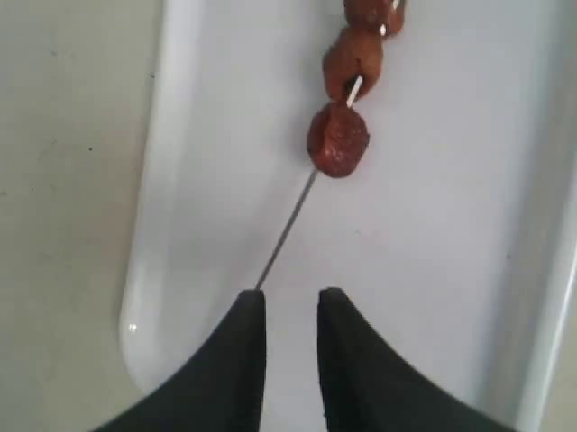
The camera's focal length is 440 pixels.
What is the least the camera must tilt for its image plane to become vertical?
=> Approx. 59 degrees
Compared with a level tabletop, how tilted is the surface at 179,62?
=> Approx. 22 degrees
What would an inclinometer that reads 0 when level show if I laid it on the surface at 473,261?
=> Approx. 2 degrees
